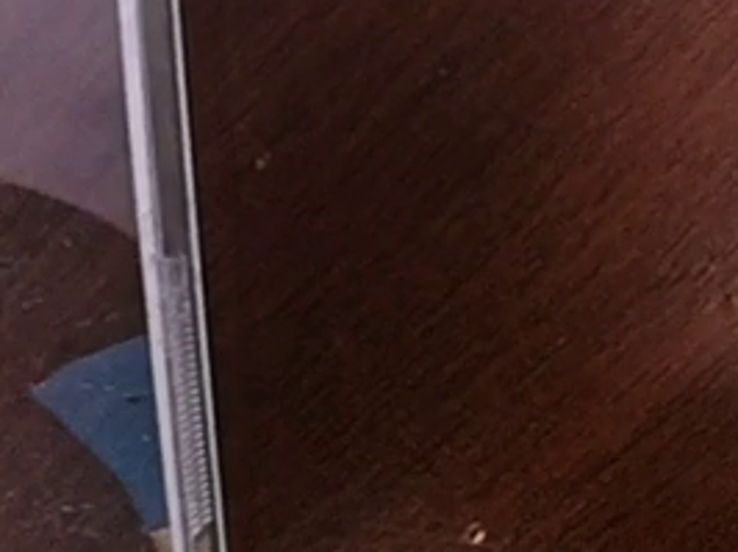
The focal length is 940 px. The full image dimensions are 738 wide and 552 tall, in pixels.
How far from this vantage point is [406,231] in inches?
4.23

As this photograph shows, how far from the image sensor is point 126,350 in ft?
0.39

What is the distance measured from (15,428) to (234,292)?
0.04 metres

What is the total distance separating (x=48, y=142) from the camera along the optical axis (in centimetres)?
11.8

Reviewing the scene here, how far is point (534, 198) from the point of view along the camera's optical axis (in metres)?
0.10

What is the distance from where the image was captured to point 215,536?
114 mm

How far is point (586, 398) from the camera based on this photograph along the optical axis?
0.10 metres

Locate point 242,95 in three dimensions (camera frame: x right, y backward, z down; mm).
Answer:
(-15, -111, -22)

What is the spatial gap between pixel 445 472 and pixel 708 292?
3.6 centimetres

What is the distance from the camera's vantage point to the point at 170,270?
110mm

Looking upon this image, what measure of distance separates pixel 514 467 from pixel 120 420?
5.0 centimetres

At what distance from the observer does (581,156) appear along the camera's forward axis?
0.335ft

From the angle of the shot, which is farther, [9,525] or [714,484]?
[9,525]

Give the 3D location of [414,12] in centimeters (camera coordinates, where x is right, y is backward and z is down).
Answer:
(0.5, -10.5, -3.0)

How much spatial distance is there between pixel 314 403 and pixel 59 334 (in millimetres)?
36

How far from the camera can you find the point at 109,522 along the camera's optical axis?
120 mm

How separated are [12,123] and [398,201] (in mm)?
54

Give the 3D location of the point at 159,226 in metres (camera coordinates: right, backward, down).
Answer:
(-0.025, -0.112, -0.006)

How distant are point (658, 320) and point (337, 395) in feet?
0.12
